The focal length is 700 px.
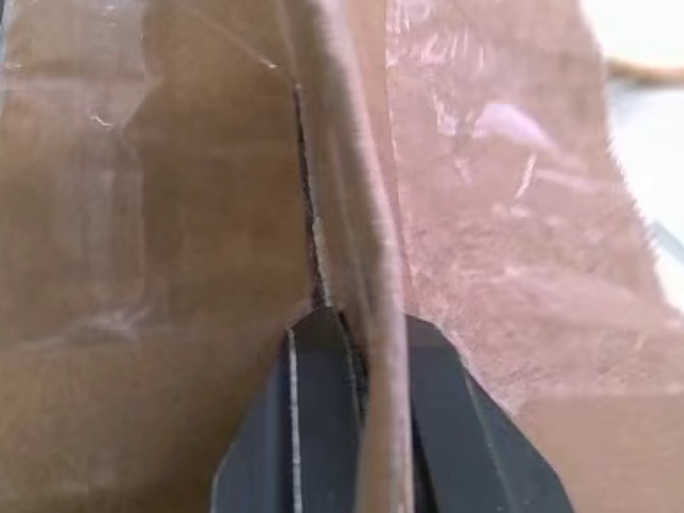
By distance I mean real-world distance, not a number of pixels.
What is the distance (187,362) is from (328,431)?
3.5 cm

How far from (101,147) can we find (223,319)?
38mm

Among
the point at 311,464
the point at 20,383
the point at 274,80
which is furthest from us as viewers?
the point at 274,80

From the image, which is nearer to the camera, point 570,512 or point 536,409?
point 570,512

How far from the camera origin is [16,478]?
82 millimetres

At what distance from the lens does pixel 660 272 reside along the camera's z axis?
13.8cm

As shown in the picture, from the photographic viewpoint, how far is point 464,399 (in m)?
0.072

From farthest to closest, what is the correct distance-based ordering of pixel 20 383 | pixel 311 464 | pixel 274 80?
pixel 274 80 → pixel 20 383 → pixel 311 464

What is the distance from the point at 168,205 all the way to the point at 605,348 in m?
0.073

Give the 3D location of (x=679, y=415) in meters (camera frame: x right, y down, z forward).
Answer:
(0.052, 0.025, 0.114)

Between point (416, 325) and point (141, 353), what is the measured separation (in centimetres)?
3.9

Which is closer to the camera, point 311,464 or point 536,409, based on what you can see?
point 311,464

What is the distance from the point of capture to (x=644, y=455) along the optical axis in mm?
107

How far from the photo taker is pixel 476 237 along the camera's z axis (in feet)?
0.395

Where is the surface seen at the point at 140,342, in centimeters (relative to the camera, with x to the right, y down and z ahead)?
(-2.8, 1.2, 9.5)

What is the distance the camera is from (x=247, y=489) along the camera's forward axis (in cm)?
6.2

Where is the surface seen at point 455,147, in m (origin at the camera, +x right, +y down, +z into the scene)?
(0.020, -0.019, 0.131)

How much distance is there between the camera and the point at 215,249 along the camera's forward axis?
4.15 inches

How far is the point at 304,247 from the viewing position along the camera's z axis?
0.107m

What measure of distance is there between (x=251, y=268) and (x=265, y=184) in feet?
0.051

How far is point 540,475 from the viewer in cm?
6.7

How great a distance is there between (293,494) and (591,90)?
5.00 inches

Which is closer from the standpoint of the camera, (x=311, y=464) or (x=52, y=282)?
(x=311, y=464)
